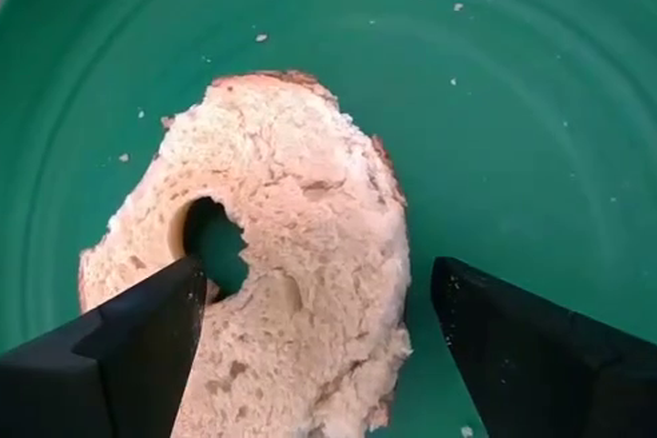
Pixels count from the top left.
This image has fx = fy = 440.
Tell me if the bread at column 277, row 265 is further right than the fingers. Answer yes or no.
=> No.
